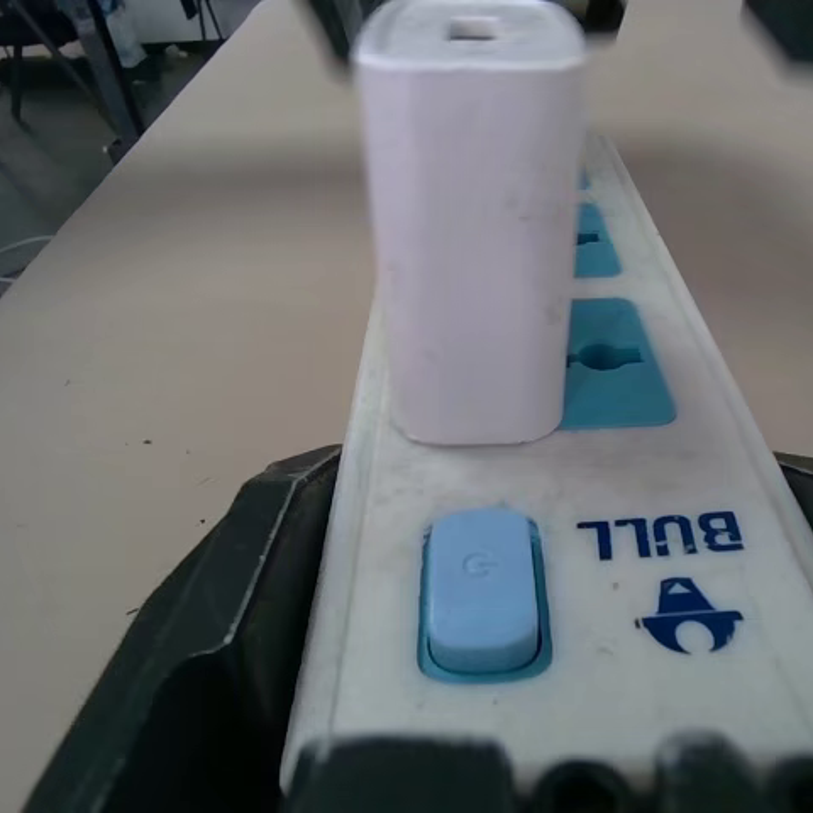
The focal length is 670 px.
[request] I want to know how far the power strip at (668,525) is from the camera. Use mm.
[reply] 75 millimeters.
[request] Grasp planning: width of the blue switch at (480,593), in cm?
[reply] 1.1 centimeters.
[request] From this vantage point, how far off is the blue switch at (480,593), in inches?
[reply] 2.6 inches.
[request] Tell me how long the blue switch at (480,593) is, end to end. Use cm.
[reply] 1.7 centimeters.
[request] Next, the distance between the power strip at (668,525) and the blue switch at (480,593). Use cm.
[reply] 2.3 centimeters.
